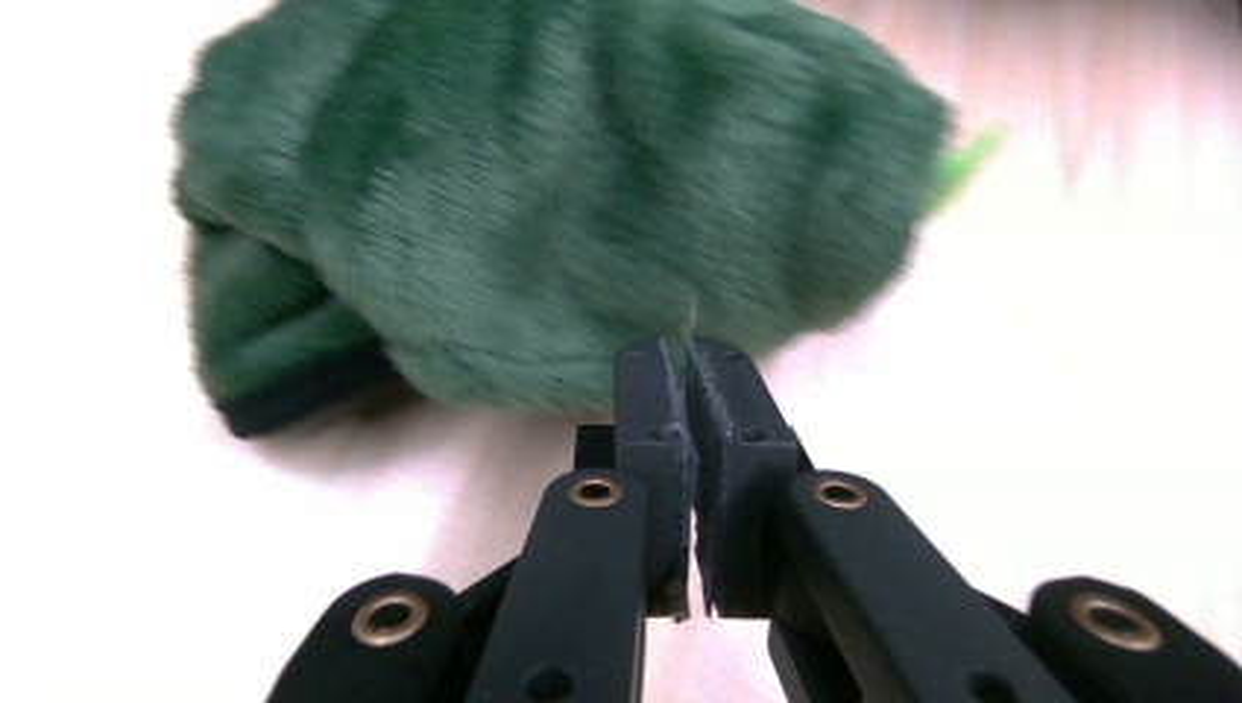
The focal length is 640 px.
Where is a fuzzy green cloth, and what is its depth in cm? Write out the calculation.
Pixel: (505, 183)
Edge pixels: (190, 224), (932, 164)
Size in the image = √((932 - 190)² + (224 - 164)²) = 744 px
Real size ≈ 12.9 cm
Depth = focal length · real size / size in the image = 640 · 12.9 / 744 = 11.1 cm
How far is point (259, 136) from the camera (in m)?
0.11
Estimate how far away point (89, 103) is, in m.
0.17
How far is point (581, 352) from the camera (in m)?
0.12
